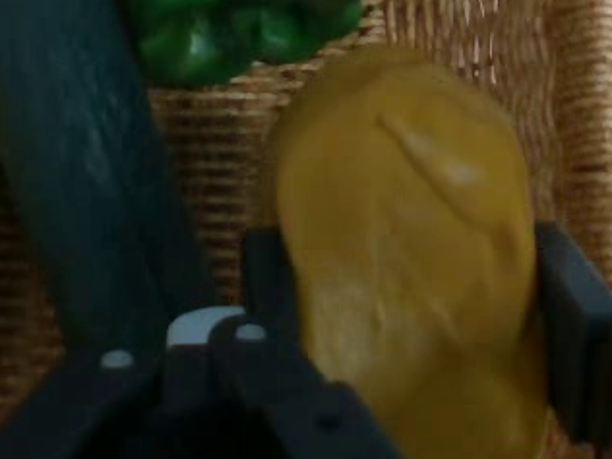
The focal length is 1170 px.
What's nearer the camera in this picture, the long dark cucumber @ (33, 61) or the spot at (589, 390)?
The spot at (589, 390)
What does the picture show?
A dark gripper is around a lumpy brownish-yellow object on a woven surface, with a long dark green object and a shiny green one nearby.
In this picture, how far from the camera is the brownish-yellow potato @ (421, 252)?
Roughly 184 mm
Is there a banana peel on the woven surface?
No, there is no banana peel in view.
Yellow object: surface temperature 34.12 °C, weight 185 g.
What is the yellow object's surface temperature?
34.12 °C
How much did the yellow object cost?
Can't tell from the photo.
